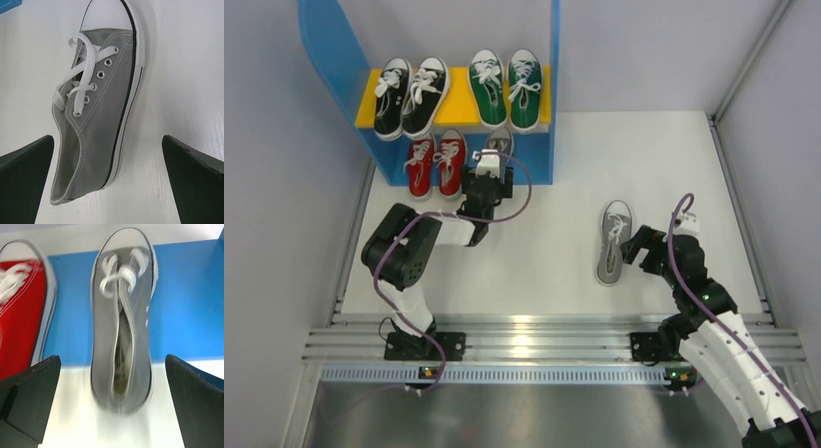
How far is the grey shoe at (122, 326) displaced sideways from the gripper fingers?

right: 9 mm

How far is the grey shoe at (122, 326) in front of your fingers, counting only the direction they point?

31 mm

